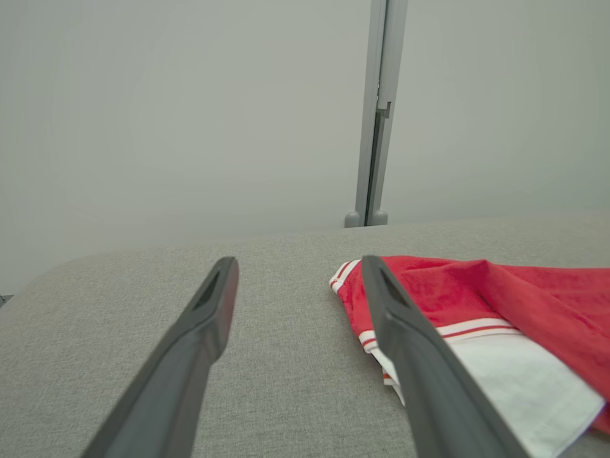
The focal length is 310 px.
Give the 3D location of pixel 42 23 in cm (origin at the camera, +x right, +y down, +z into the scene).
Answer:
(-48.2, -37.7, 55.9)

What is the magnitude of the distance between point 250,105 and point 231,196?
8.41 inches

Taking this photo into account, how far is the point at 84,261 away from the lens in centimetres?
44.2

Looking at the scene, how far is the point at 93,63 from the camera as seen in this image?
1.972ft

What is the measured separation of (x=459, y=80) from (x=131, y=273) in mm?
756

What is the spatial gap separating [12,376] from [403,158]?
2.564 feet

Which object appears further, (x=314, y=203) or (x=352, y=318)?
(x=314, y=203)

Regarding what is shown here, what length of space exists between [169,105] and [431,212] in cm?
69.4

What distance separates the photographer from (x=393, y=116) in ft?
2.370

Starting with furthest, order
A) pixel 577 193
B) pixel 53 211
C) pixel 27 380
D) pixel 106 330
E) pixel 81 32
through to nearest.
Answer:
pixel 577 193 → pixel 53 211 → pixel 81 32 → pixel 106 330 → pixel 27 380

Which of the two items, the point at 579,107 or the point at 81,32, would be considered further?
the point at 579,107

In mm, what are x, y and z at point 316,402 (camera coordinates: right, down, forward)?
(9, 130, 226)

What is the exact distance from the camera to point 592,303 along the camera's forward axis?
22.8cm

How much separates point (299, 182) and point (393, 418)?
61.4cm

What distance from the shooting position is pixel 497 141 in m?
0.778

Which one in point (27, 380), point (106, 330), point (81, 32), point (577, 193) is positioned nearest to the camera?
point (27, 380)

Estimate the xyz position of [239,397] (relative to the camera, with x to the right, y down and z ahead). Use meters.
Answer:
(-0.050, 0.129, 0.231)

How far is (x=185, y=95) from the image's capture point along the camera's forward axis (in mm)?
650

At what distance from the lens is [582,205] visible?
898 mm

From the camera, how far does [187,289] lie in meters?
0.350

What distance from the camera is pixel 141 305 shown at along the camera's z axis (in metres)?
0.329

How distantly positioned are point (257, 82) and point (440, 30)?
399 millimetres
